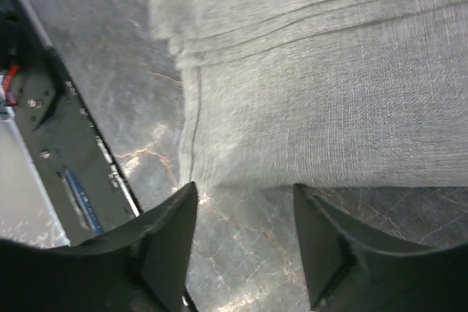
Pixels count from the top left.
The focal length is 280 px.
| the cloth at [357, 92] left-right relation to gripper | Right. |
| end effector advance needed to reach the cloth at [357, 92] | 0.033 meters. |
